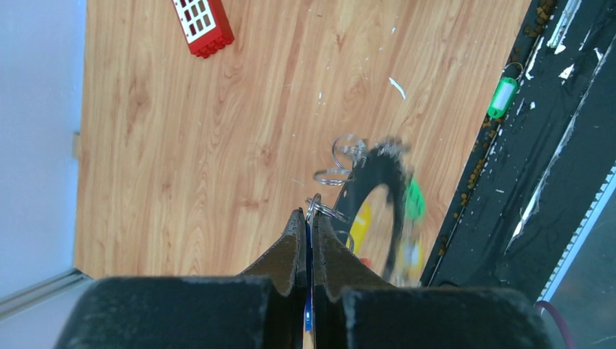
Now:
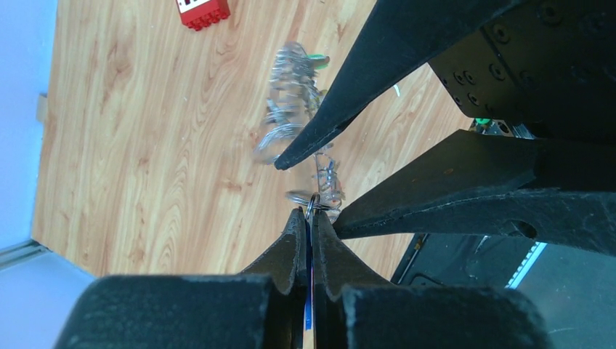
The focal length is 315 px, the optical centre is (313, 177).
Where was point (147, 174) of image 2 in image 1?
[170, 198]
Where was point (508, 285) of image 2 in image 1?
[546, 288]
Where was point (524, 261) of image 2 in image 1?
[560, 261]
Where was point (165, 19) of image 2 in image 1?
[177, 51]
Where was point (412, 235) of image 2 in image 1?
[433, 241]
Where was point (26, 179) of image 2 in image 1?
[66, 212]
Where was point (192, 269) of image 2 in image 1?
hidden
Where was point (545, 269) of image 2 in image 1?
[587, 269]
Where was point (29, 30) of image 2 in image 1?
[62, 76]
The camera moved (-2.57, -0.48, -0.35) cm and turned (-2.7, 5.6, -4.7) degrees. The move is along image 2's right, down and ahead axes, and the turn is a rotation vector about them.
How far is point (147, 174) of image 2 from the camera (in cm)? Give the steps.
Same point in image 1: (170, 198)
Lens distortion: small
With the camera's turn undone = (170, 198) rotated by (2.7, -5.6, 4.7) degrees = (131, 170)
Disparity in x = 131 − 147 = -16 px
Pixels from centre = 131 − 313 = -182 px
Depth = (focal length × move right − pixels from centre × move ahead) / disparity = (315 × (-2.57) − (-182) × (-0.35)) / (-16) = (-809.55 − 63.7) / (-16) = -873.25 / (-16) = 54.6 cm
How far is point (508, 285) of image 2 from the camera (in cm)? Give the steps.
Same point in image 1: (546, 288)
Lens distortion: small
With the camera's turn undone = (546, 288) rotated by (2.7, -5.6, 4.7) degrees = (490, 281)
Disparity in x = 490 − 508 = -18 px
Pixels from centre = 490 − 313 = 177 px
Depth = (focal length × move right − pixels from centre × move ahead) / disparity = (315 × (-2.57) − 177 × (-0.35)) / (-18) = (-809.55 − (-61.95)) / (-18) = -747.6 / (-18) = 41.5 cm
